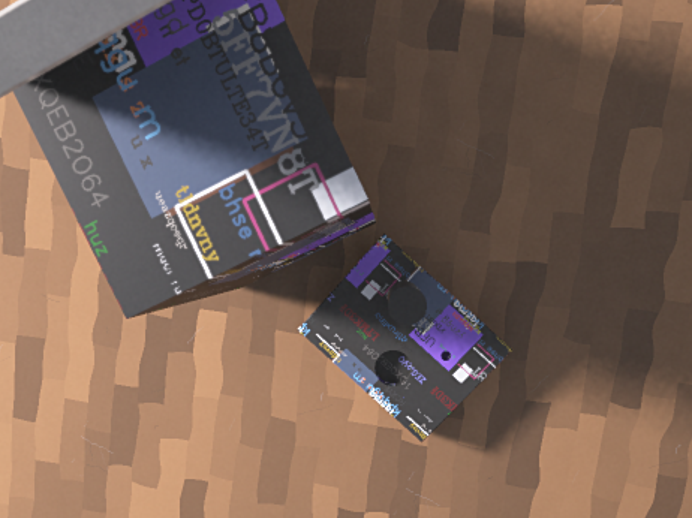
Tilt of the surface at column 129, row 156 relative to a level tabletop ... 0 degrees
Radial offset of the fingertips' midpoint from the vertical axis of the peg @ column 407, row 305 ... 4.1 centimetres
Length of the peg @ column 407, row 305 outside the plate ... 3.7 centimetres
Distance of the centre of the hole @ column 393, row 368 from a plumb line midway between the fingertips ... 2.0 centimetres
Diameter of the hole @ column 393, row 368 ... 1.5 centimetres
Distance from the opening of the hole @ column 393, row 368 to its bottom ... 0.5 centimetres
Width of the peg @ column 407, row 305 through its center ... 1.4 centimetres
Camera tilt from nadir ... 4 degrees
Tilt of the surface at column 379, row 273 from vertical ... 90 degrees
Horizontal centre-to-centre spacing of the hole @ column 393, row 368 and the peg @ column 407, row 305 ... 3.0 centimetres
